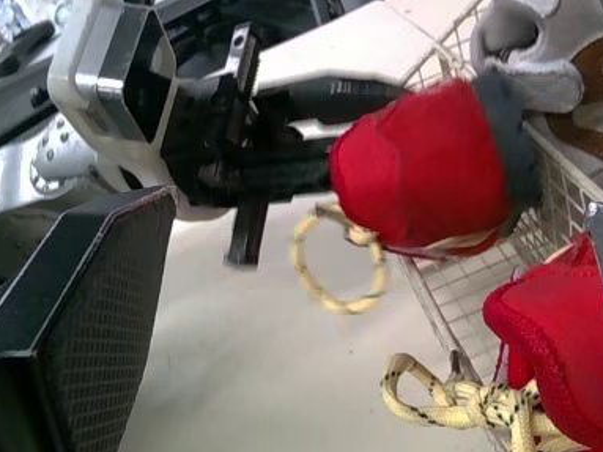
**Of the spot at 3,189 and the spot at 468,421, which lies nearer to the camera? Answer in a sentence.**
It's the spot at 468,421.

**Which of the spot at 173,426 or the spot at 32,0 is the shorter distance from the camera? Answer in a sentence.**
The spot at 173,426 is the nearer one.

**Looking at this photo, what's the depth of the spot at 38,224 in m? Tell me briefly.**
Close to 0.314 meters.

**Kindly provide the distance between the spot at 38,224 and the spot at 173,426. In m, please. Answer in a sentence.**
They're about 0.149 meters apart.

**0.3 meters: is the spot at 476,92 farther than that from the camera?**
no

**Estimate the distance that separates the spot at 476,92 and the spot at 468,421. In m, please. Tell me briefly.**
Somewhere around 0.116 meters.

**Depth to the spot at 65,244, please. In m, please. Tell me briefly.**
About 0.077 meters from the camera.

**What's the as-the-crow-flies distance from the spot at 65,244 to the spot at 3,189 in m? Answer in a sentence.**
I'd say 0.261 meters.

